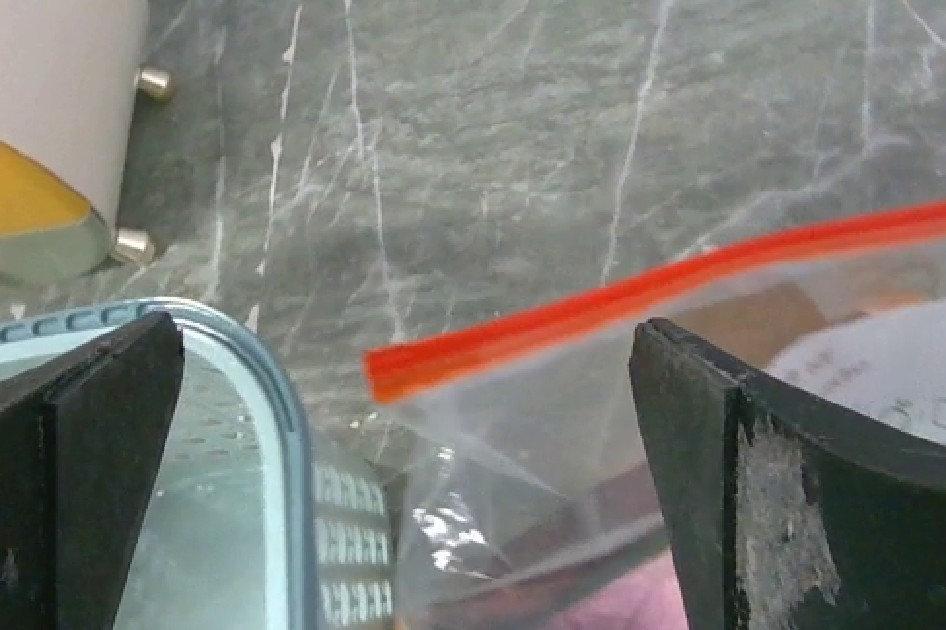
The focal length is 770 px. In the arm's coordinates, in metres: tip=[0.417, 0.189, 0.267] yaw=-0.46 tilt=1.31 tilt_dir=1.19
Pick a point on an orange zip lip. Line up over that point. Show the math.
Orange zip lip: at (403, 370)
Going straight down, the gripper lands at: (461, 369)
Offset right in the picture ≈ -0.012 m
Offset up in the picture ≈ -0.001 m
Picture right, in the arm's axes = (cos(yaw), sin(yaw)) = (cos(-0.46), sin(-0.46)) = (0.896, -0.444)
Picture up, in the arm's axes = (-sin(yaw), cos(yaw)) = (0.444, 0.896)
Move = offset right · picture right + offset up · picture up = -0.012 · (0.896, -0.444) + (-0.001) · (0.444, 0.896) = (-0.011, 0.004) m
Goal = tip + move = (0.417, 0.189) + (-0.011, 0.004) = (0.406, 0.193) m
Length of the move = √((-0.011)² + 0.004²) = 0.012 m
Lined up before the move (within 0.02 m)? 0.012 < 0.02, so yes
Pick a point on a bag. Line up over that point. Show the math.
Bag: at (538, 586)
Going straight down, the gripper lands at: (461, 369)
Offset right in the picture ≈ -0.004 m
Offset up in the picture ≈ -0.048 m
Picture right, in the arm's axes = (cos(yaw), sin(yaw)) = (cos(-0.46), sin(-0.46)) = (0.896, -0.444)
Picture up, in the arm's axes = (-sin(yaw), cos(yaw)) = (0.444, 0.896)
Move = offset right · picture right + offset up · picture up = -0.004 · (0.896, -0.444) + (-0.048) · (0.444, 0.896) = (-0.025, -0.041) m
Goal = tip + move = (0.417, 0.189) + (-0.025, -0.041) = (0.392, 0.148) m
Length of the move = √((-0.025)² + (-0.041)²) = 0.048 m
Lined up before the move (within 0.02 m)? 0.048 ≥ 0.02, so no
